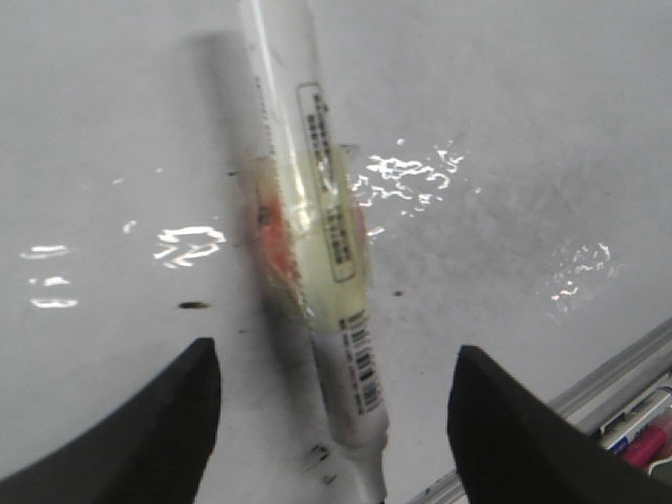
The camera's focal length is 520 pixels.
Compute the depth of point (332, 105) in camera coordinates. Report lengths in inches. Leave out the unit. 5.7
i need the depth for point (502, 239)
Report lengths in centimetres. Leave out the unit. 18.7
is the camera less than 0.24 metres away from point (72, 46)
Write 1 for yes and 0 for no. 1
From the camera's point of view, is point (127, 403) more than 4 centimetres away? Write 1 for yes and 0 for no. 1
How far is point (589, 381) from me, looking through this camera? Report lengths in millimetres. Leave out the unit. 220
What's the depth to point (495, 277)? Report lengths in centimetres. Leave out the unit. 18.6
